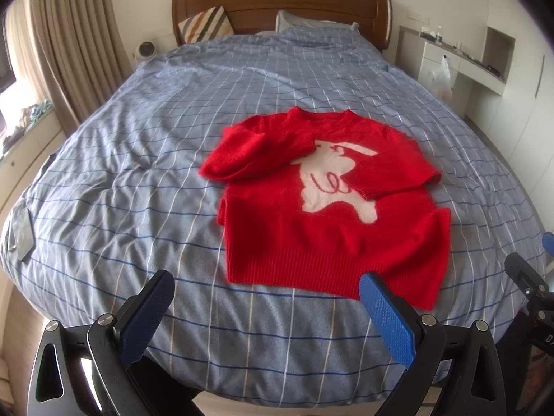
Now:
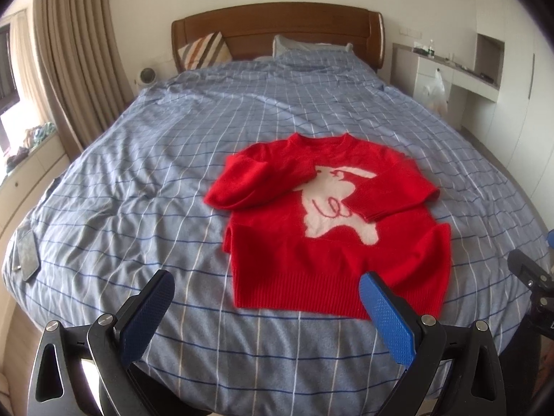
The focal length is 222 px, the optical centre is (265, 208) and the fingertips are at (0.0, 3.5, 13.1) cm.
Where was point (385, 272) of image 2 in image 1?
[382, 252]
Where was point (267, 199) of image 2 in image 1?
[264, 171]
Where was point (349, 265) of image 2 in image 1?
[347, 243]
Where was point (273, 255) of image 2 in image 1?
[268, 229]
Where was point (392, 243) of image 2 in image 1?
[391, 224]
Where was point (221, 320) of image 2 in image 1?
[213, 295]
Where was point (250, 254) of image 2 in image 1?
[244, 227]
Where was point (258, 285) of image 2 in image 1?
[252, 259]
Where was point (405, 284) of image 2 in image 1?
[402, 267]
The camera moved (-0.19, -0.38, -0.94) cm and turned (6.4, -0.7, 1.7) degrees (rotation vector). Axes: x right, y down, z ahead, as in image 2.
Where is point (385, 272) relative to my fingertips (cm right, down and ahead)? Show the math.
Same point in image 1: (382, 252)
Lens distortion: too large to triangulate
Estimated depth ≈ 24.4 cm
Right of the camera ≈ 15.1 cm
Down from the camera ≈ 8.0 cm
From the fingertips = (right, down, depth) - fingertips = (15.1, 8.0, 24.4) - (0.0, 3.5, 13.1) = (15.1, 4.5, 11.3) cm
Between the fingers? no
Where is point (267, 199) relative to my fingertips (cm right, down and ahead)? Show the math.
Same point in image 1: (264, 171)
Lens distortion: small
With the camera's turn undone = (264, 171) rotated by (-6.4, 0.7, -1.7) degrees = (266, 196)
Shift in y = 196 - 199 = -3 px, too small to triangulate
Estimated depth ≈ 37.0 cm
Right of the camera = (x - centre x) · depth / focal length = (267 - 265) · 37.0 / 222 = 0.3 cm
Down from the camera = (y - centre y) · depth / focal length = (199 - 208) · 37.0 / 222 = -1.5 cm
From the fingertips = (right, down, depth) - fingertips = (0.3, -1.5, 37.0) - (0.0, 3.5, 13.1) = (0.3, -5.0, 23.9) cm
Between the fingers? no
